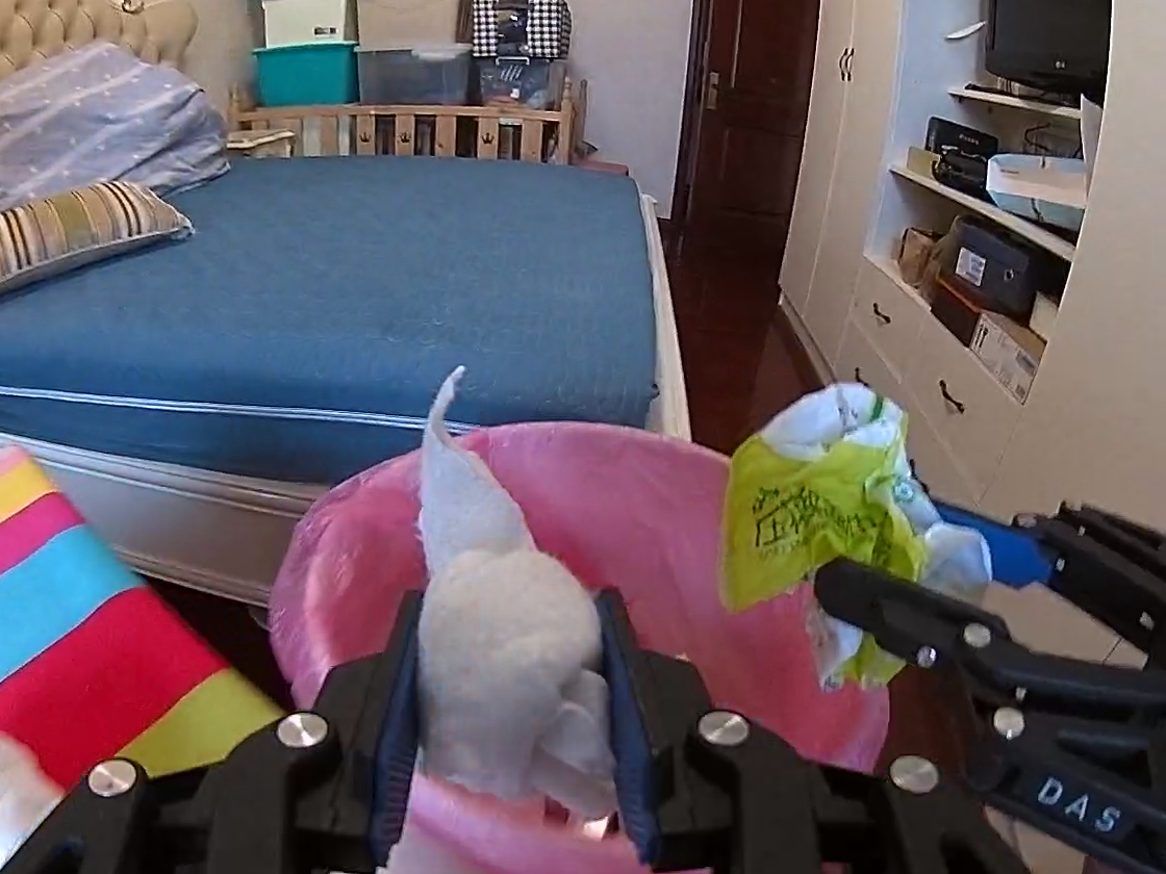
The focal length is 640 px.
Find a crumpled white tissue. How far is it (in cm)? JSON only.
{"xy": [501, 640], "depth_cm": 10.1}
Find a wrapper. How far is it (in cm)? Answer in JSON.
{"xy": [813, 517], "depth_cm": 15.4}
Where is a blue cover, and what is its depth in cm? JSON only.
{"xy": [359, 290], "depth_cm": 89.4}
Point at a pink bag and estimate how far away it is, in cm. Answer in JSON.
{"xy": [648, 498], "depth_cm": 34.5}
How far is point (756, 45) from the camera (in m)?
2.842
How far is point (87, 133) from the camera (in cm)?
128.6
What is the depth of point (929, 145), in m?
1.441
